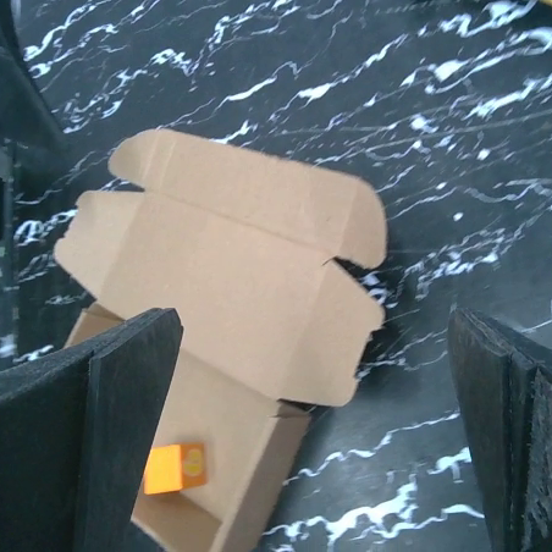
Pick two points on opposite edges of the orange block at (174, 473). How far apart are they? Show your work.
Physical span ≈ 2.8 cm
Endpoints: (171, 445), (176, 490)
Span in pixels = sqrt((176 - 171)^2 + (490 - 445)^2) = 45 px
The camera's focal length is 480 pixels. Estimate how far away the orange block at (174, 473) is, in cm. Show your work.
Distance from the camera = focal length * physical span / span in pixels = 480 * 2.8 / 45 = 29.9 cm
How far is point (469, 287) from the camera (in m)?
0.312
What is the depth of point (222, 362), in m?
0.302
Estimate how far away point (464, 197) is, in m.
0.331
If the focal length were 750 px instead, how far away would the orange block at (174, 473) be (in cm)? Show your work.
Distance from the camera = focal length * physical span / span in pixels = 750 * 2.8 / 45 = 46.7 cm
